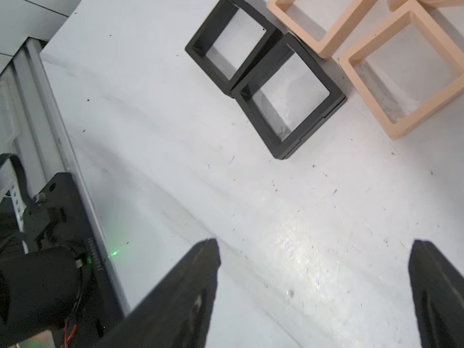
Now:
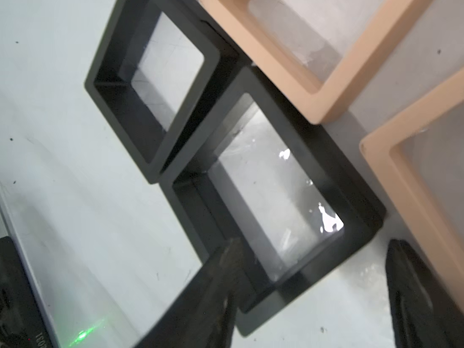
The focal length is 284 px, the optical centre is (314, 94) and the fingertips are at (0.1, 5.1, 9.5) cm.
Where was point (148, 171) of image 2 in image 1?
[225, 88]
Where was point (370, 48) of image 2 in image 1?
[341, 22]
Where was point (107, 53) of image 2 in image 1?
[203, 31]
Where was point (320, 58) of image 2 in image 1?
[319, 34]
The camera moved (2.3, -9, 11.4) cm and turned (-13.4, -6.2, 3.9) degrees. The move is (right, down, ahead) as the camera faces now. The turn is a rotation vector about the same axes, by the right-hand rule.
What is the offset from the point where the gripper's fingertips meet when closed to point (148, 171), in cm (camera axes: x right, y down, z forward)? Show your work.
In image 1: (225, 88)
Lens distortion: small
With the camera's turn undone = (225, 88) rotated by (13.4, 6.2, -3.9) degrees = (253, 26)
Parallax in y = 26 - 171 = -145 px
Pixels from centre = 26 - 94 = -68 px
Depth = (focal length * move down - pixels from centre * move ahead) / parallax = (284 * (-9) - (-68) * 11.4) / (-145) = (-2556 - (-775.2)) / (-145) = -1780.8 / (-145) = 12.3 cm
Right of the camera ≈ -7.2 cm
Down from the camera ≈ 3.1 cm
From the fingertips = (right, down, depth) - fingertips = (-7.2, 3.1, 12.3) - (0.1, 5.1, 9.5) = (-7.3, -2.0, 2.8) cm
Would the fingertips close on that exact spot? no
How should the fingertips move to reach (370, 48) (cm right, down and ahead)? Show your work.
In image 1: (341, 22)
Lens distortion: small, but non-square pixels can throw off triangulation
Estimated depth ≈ 8.4 cm
Right of the camera = (x - centre x) * depth / focal length = (370 - 314) * 8.4 / 284 = 1.7 cm
Down from the camera = (y - centre y) * depth / focal length = (48 - 94) * 8.4 / 284 = -1.4 cm
From the fingertips = (right, down, depth) - fingertips = (1.7, -1.4, 8.4) - (0.1, 5.1, 9.5) = (1.6, -6.5, -1.1) cm
Would the fingertips close on that exact spot? no
